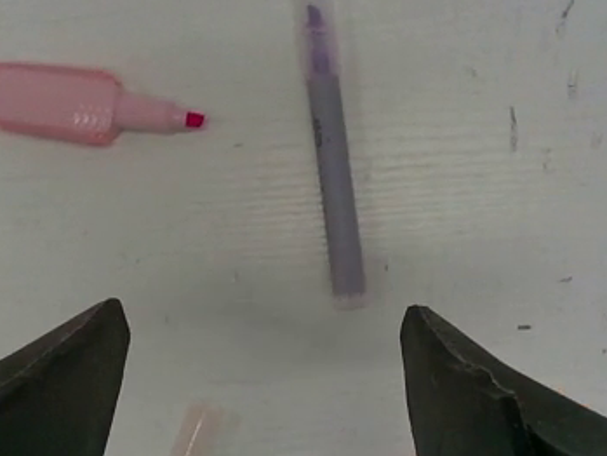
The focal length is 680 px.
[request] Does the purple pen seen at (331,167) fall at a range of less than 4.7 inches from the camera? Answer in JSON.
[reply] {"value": false}
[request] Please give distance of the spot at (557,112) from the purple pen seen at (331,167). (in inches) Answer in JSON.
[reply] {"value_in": 3.2}
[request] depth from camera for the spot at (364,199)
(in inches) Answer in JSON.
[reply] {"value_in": 9.6}
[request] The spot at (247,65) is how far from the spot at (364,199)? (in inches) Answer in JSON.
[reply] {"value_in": 2.5}
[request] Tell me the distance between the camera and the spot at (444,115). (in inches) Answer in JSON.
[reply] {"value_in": 9.5}
